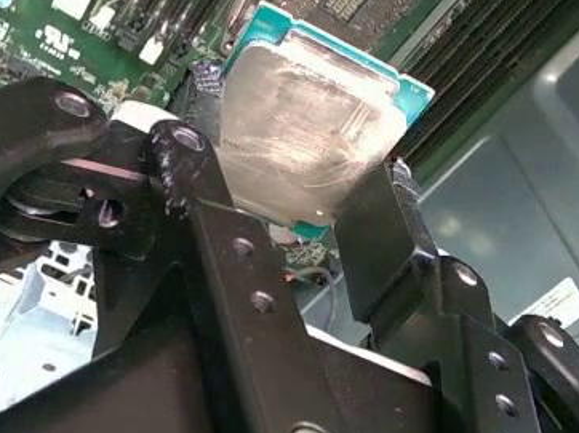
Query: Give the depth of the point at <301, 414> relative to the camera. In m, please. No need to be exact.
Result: 0.07 m
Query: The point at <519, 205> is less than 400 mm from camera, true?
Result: yes
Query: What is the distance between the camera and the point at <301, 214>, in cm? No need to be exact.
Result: 16 cm
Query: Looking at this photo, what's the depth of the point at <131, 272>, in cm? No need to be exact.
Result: 10 cm
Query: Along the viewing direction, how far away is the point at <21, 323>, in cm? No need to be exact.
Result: 26 cm
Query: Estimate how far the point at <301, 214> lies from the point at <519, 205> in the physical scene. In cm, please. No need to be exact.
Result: 14 cm
